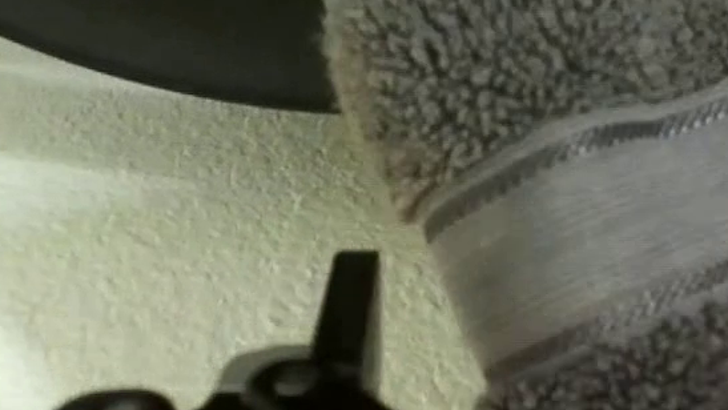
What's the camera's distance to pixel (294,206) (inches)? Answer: 18.0
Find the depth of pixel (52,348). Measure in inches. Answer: 16.7
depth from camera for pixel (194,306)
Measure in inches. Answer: 16.8
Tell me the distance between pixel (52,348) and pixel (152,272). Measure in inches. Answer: 2.0
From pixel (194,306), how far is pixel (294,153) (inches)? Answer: 3.7
